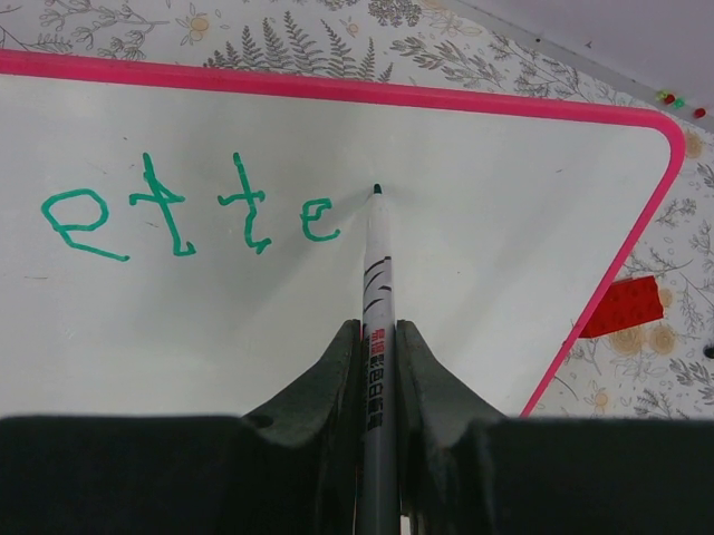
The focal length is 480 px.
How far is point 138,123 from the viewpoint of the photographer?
16.2 centimetres

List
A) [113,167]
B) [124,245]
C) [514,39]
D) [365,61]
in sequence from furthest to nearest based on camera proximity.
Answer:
[514,39] > [365,61] > [124,245] > [113,167]

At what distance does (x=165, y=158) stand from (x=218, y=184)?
0.064ft

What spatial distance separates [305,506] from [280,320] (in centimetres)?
17.8

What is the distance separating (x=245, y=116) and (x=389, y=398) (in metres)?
0.107

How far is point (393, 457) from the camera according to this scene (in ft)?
0.329

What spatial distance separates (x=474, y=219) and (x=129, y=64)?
0.452 ft

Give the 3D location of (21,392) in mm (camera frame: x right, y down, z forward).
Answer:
(-164, 61, 241)

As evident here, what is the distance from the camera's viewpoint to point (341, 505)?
7.7cm

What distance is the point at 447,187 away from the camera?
0.193 meters

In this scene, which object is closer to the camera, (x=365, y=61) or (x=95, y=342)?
(x=95, y=342)

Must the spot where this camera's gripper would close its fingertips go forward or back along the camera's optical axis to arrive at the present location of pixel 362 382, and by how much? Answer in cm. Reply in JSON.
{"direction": "back", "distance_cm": 3.1}

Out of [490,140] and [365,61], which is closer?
[490,140]

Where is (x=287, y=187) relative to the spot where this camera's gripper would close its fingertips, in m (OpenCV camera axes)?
(-0.033, -0.050, 0.035)

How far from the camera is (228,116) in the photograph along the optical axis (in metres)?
0.164

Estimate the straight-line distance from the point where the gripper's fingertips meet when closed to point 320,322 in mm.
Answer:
89

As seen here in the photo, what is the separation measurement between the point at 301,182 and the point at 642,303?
0.269m

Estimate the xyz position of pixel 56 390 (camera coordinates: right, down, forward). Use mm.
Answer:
(-149, 61, 244)

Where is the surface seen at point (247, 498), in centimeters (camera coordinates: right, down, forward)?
(-0.9, 1.9, 3.9)

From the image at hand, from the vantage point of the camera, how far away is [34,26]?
1.199ft

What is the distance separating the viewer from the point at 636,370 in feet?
1.408

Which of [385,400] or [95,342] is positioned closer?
[385,400]

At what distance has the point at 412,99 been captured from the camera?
6.60 inches

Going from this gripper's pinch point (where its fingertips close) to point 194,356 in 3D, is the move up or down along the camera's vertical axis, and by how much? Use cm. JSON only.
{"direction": "down", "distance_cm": 2.3}

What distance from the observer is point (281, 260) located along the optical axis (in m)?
0.206

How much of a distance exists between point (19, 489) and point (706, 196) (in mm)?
584

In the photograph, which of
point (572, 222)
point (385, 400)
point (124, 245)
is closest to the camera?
point (385, 400)
